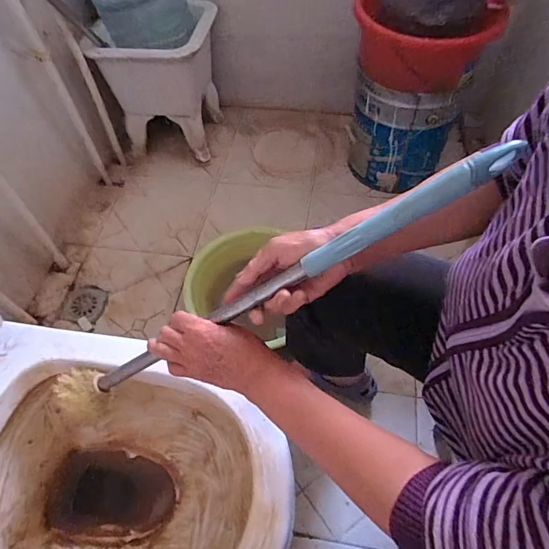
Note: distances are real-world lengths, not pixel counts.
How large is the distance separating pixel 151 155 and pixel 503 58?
3.184 ft

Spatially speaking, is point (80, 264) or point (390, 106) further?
point (80, 264)

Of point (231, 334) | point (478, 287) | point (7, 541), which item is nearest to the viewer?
point (478, 287)

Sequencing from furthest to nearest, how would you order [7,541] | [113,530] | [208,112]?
1. [208,112]
2. [113,530]
3. [7,541]

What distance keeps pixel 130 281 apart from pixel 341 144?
0.763 metres

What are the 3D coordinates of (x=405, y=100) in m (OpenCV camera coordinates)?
(0.308, -0.408, 0.978)

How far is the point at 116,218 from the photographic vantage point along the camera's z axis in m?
1.192

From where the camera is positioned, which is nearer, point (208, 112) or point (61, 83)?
point (61, 83)

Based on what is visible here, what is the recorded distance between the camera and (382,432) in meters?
0.371

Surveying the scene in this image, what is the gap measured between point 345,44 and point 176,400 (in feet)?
3.981

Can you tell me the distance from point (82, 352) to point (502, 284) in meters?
0.516

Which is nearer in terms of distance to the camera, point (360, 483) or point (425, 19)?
point (360, 483)

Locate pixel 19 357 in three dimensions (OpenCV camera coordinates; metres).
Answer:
(-0.344, 0.113, 0.564)

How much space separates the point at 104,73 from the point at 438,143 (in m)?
0.891

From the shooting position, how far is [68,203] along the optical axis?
1187 millimetres

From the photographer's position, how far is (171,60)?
3.495ft

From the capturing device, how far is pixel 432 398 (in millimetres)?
455

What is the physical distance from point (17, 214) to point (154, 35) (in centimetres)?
58.8

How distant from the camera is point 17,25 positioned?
89.4 centimetres

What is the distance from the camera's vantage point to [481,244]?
0.368m

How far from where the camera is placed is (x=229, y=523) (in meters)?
0.571

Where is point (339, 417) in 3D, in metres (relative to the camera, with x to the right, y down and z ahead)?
(0.059, 0.131, 0.382)

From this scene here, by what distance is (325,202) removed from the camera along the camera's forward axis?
4.051 ft
